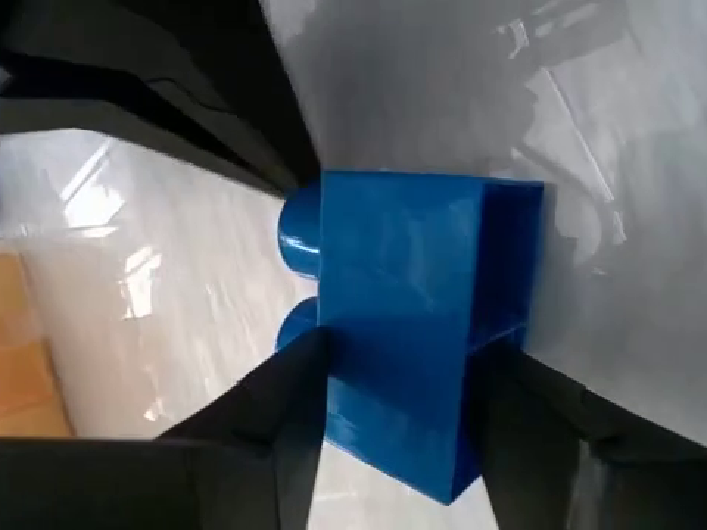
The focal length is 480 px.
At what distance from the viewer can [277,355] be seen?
8.9cm

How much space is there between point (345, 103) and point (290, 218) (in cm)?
3.8

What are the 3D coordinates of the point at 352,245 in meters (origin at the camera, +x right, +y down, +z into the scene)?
(0.000, -0.004, 0.098)

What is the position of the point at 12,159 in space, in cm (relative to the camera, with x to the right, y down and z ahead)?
(-17.4, -5.4, 23.4)

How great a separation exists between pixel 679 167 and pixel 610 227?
16 millimetres

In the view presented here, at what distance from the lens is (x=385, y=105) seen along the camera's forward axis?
4.88 inches

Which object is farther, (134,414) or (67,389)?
(67,389)

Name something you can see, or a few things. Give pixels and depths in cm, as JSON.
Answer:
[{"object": "blue block", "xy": [427, 318], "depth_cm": 9.1}]

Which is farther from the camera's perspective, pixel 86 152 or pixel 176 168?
pixel 86 152

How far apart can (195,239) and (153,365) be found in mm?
61

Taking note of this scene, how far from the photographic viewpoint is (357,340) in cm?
9.9

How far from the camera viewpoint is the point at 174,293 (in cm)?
17.9

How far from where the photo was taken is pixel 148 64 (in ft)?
0.30

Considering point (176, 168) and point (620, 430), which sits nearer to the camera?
point (620, 430)

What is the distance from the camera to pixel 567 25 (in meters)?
0.10

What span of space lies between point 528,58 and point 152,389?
0.18 metres

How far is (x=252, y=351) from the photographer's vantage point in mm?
160

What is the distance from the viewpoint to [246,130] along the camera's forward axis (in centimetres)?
10.3
